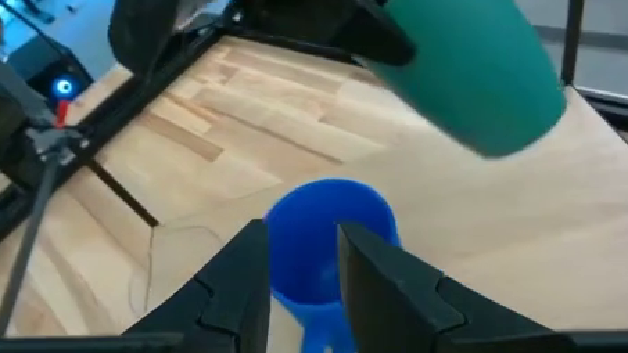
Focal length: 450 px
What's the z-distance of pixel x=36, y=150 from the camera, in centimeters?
59.6 centimeters.
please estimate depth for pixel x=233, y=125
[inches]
22.8 inches.
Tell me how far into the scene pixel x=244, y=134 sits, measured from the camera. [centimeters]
56.0 centimeters.
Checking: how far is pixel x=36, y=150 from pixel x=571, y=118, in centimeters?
63.3 centimeters.
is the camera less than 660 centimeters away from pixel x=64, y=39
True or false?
True.
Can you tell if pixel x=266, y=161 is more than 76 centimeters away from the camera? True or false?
False.
